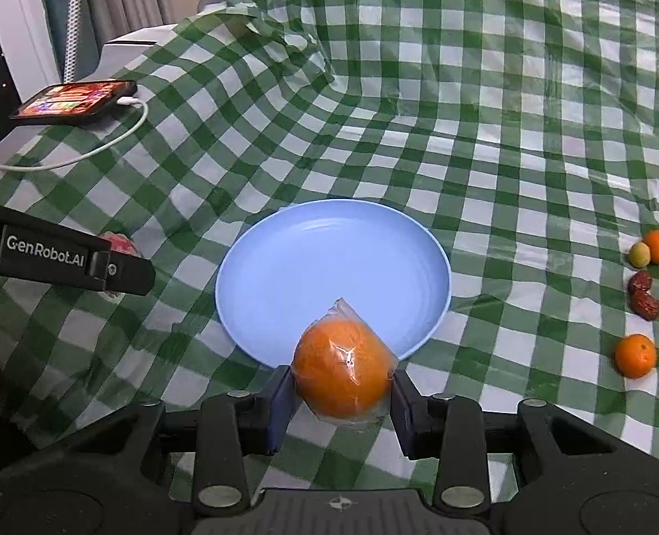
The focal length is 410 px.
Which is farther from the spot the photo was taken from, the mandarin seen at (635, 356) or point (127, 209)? point (127, 209)
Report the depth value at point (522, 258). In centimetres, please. 36.5
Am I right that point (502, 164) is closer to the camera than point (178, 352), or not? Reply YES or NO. NO
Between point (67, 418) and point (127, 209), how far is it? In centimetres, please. 18.7
